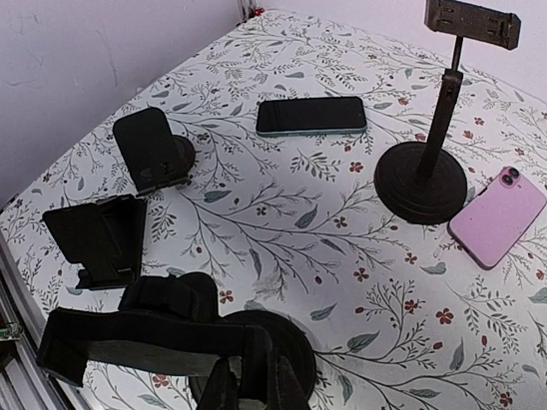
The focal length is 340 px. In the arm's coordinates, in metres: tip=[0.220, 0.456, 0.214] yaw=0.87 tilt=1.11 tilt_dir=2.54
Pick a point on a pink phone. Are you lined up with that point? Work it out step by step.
Pink phone: at (502, 211)
Spot straight below the gripper: (252, 371)
Error right in the image ≈ 0.250 m
Error up in the image ≈ 0.155 m
Image right, in the arm's axes = (cos(yaw), sin(yaw)) = (cos(0.87), sin(0.87)) = (0.645, 0.764)
Image up, in the arm's axes = (-sin(yaw), cos(yaw)) = (-0.764, 0.645)
Move = error right * image right + error up * image up = 0.250 * (0.645, 0.764) + 0.155 * (-0.764, 0.645) = (0.043, 0.291) m
New position = tip + move = (0.220, 0.456) + (0.043, 0.291) = (0.263, 0.747) m
Distance to move = sqrt(0.043^2 + 0.291^2) = 0.294 m
Lined up (within 0.02 m)? 0.294 >= 0.02, so no
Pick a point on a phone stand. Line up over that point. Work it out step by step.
Phone stand: at (420, 180)
Spot straight below the gripper: (252, 371)
Error right in the image ≈ 0.158 m
Error up in the image ≈ 0.205 m
Image right, in the arm's axes = (cos(yaw), sin(yaw)) = (cos(0.87), sin(0.87)) = (0.645, 0.764)
Image up, in the arm's axes = (-sin(yaw), cos(yaw)) = (-0.764, 0.645)
Move = error right * image right + error up * image up = 0.158 * (0.645, 0.764) + 0.205 * (-0.764, 0.645) = (-0.055, 0.253) m
New position = tip + move = (0.220, 0.456) + (-0.055, 0.253) = (0.165, 0.709) m
Distance to move = sqrt((-0.055)^2 + 0.253^2) = 0.259 m
Lined up already (within 0.02 m)? 0.259 >= 0.02, so no
